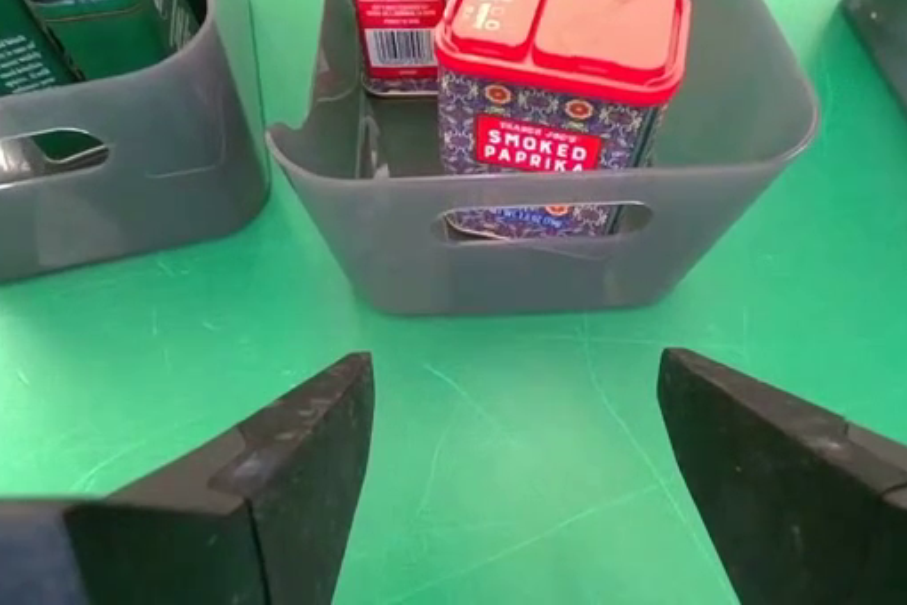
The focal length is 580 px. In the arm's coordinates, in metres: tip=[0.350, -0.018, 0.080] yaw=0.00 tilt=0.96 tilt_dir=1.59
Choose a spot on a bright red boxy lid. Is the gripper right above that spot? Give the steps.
Bright red boxy lid: pixel (571, 29)
Going straight down, the gripper lands at: (497, 507)
Gap right in the picture ≈ 0.021 m
Gap up in the picture ≈ 0.100 m
Picture right, in the arm's axes = (cos(yaw), sin(yaw)) = (cos(0.00), sin(0.00)) = (1.000, 0.000)
Picture up, in the arm's axes = (-sin(yaw), cos(yaw)) = (0.000, 1.000)
Move = gap right * picture right + gap up * picture up = 0.021 * (1.000, 0.000) + 0.100 * (0.000, 1.000) = (0.021, 0.100) m
New position = tip + move = (0.350, -0.018) + (0.021, 0.100) = (0.371, 0.082) m
Length of the move = sqrt(0.021^2 + 0.100^2) = 0.102 m
Lined up (within 0.02 m)? 0.102 >= 0.02, so no
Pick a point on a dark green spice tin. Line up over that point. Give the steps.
Dark green spice tin: pixel (112, 8)
Going straight down, the gripper lands at: (497, 507)
Gap right in the picture ≈ -0.120 m
Gap up in the picture ≈ 0.128 m
Picture right, in the arm's axes = (cos(yaw), sin(yaw)) = (cos(0.00), sin(0.00)) = (1.000, 0.000)
Picture up, in the arm's axes = (-sin(yaw), cos(yaw)) = (0.000, 1.000)
Move = gap right * picture right + gap up * picture up = -0.120 * (1.000, 0.000) + 0.128 * (0.000, 1.000) = (-0.120, 0.128) m
New position = tip + move = (0.350, -0.018) + (-0.120, 0.128) = (0.230, 0.110) m
Length of the move = sqrt((-0.120)^2 + 0.128^2) = 0.175 m
Lined up before the move (within 0.02 m)? 0.175 >= 0.02, so no
